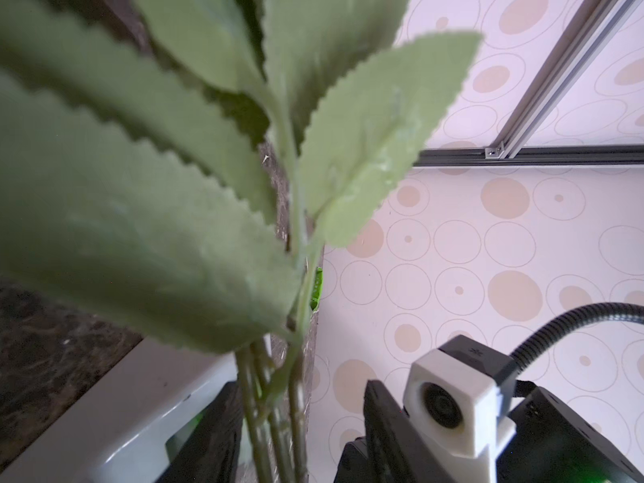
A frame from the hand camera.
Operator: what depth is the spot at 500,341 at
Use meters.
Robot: 0.614 m
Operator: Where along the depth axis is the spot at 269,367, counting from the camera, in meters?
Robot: 0.088 m
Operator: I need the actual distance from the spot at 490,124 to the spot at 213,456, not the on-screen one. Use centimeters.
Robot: 76.1 cm
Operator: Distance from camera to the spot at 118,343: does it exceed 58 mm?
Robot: yes
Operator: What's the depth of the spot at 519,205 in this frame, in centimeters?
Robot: 68.8 cm
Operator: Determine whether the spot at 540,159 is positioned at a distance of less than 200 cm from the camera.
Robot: yes
